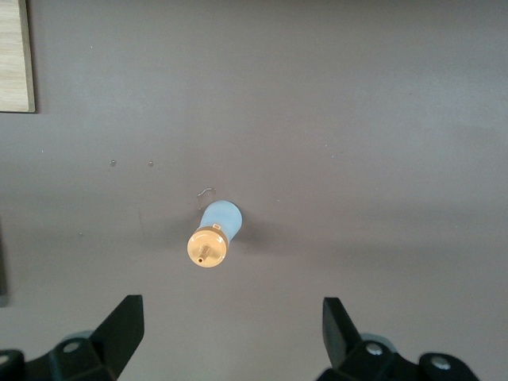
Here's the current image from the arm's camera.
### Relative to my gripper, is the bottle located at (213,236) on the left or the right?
It's left for the bottle located at (213,236).

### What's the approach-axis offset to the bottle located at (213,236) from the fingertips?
About 24.3 cm, forward only.

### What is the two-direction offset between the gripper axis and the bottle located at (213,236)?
Go 4.3 cm to the left and 2.8 cm down.

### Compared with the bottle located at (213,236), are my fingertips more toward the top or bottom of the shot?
The fingertips are closer to the bottom edge than the bottle located at (213,236).

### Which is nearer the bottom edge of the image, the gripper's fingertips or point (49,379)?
Point (49,379) is nearer the bottom of the image than the gripper's fingertips.

